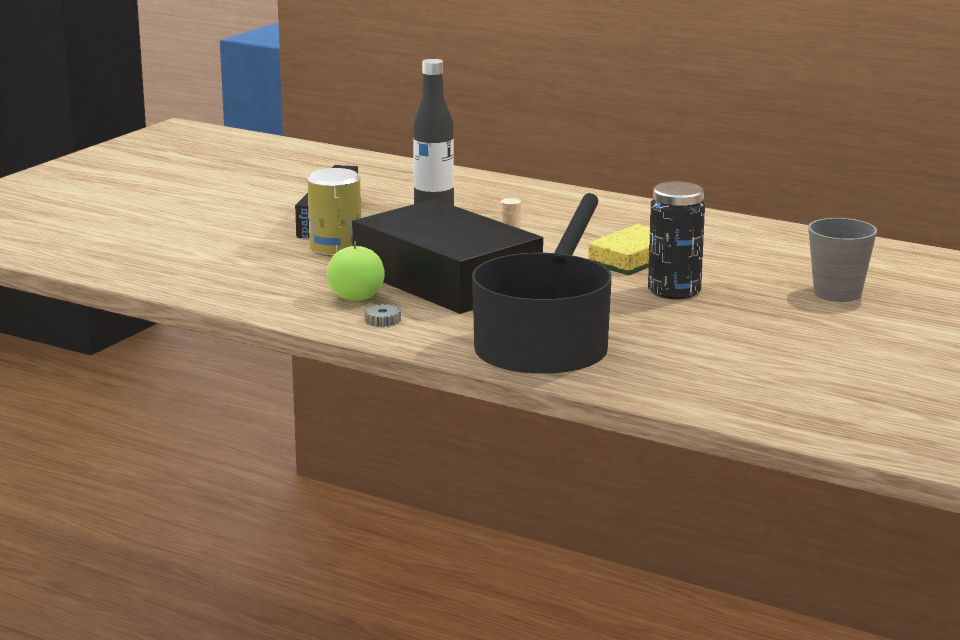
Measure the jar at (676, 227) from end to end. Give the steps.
Actual size: about 15.2 cm
Edges: (674, 298), (678, 182)
Size in pixels = sqrt((678 - 674)^2 + (298 - 182)^2) = 116 px
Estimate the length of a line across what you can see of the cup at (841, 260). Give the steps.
Actual size: about 7.5 cm
Edges: (811, 260), (869, 260)
Size in pixels = 869 - 811 = 58 px
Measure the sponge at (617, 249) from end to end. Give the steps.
Actual size: about 8.4 cm
Edges: (588, 249), (648, 249)
Size in pixels = 648 - 588 = 60 px
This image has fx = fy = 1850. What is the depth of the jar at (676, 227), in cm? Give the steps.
Distance = focal length * actual size / size in pixels = 1850 * 15.2 / 116 = 242.4 cm
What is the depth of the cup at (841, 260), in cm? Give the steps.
Distance = focal length * actual size / size in pixels = 1850 * 7.5 / 58 = 239.2 cm
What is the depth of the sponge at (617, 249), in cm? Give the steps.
Distance = focal length * actual size / size in pixels = 1850 * 8.4 / 60 = 259.0 cm
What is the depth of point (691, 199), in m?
2.396
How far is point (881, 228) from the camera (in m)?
3.041
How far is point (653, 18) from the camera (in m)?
3.133
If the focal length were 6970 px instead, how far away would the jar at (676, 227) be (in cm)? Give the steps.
Distance = focal length * actual size / size in pixels = 6970 * 15.2 / 116 = 913.3 cm
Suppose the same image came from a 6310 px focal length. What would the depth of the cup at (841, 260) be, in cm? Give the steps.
Distance = focal length * actual size / size in pixels = 6310 * 7.5 / 58 = 815.9 cm
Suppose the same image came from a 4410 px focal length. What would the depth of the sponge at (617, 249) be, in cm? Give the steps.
Distance = focal length * actual size / size in pixels = 4410 * 8.4 / 60 = 617.4 cm
